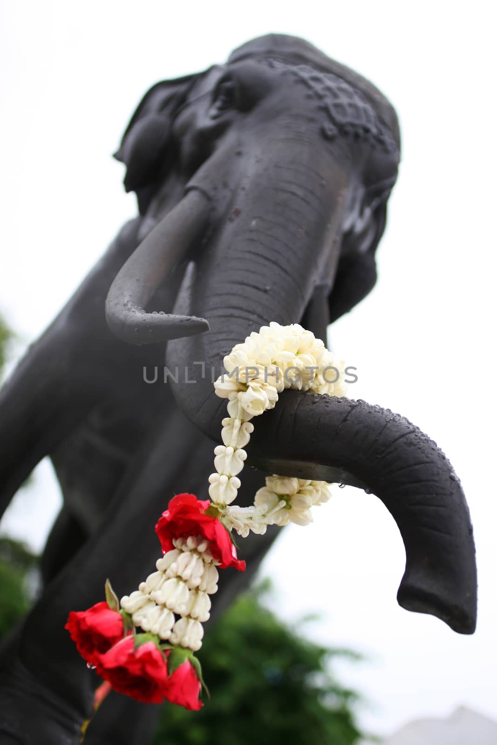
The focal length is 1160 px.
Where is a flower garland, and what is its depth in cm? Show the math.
Pixel: (206, 528)
Edges: (122, 692), (310, 331)
Apparent size = sqrt((310 - 122)^2 + (692 - 331)^2) = 407 px
Actual size ≈ 28.0 cm
Distance = focal length * actual size / apparent size = 1160 * 28.0 / 407 = 79.8 cm
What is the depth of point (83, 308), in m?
1.17
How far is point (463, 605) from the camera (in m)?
0.74
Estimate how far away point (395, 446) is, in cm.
77.6
